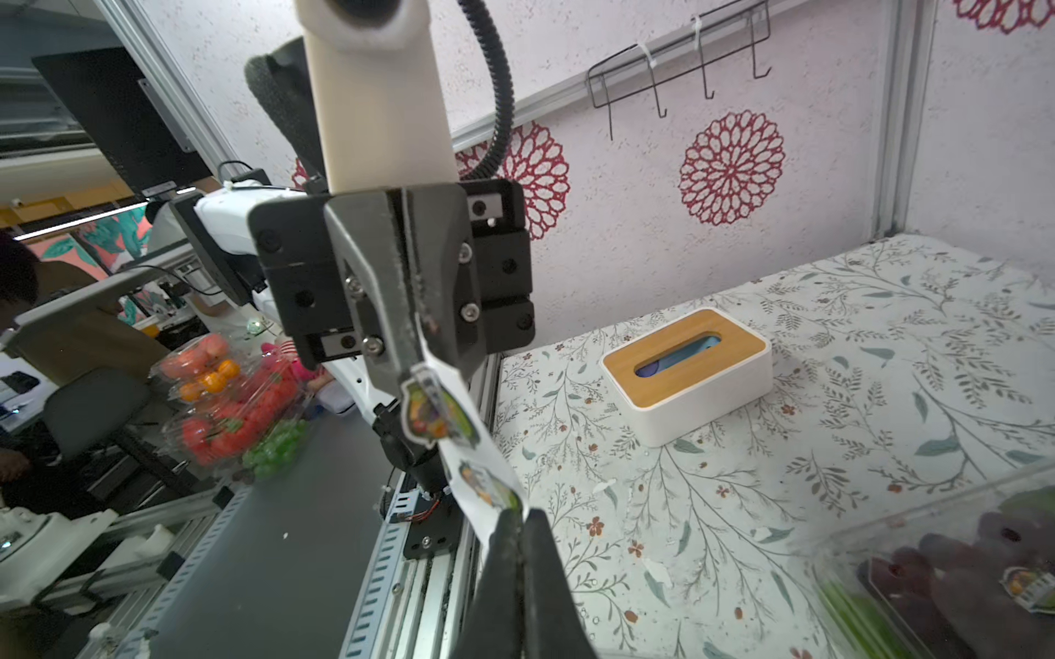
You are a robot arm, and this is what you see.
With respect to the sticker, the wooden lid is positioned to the right in the frame.
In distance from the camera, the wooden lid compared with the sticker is farther.
